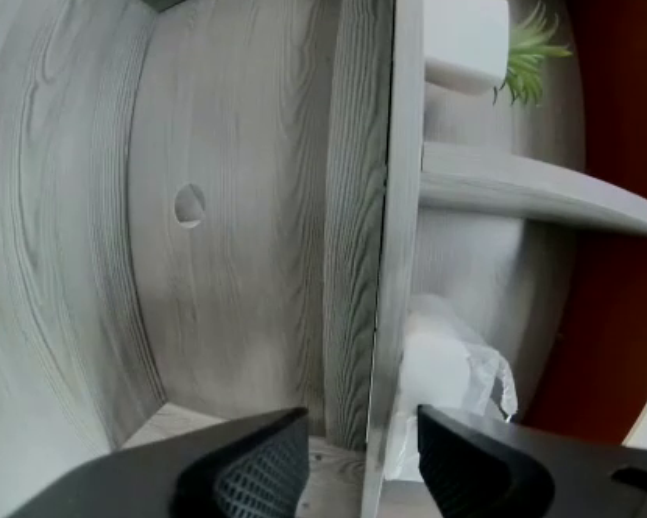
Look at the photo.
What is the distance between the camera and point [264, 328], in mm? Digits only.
264

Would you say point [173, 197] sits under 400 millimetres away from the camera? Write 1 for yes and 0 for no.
1

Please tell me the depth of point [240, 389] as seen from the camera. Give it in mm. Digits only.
285

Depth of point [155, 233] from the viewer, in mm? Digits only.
288

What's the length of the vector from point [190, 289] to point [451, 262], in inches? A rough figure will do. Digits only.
12

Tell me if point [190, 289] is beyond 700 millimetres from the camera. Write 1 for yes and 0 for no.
0

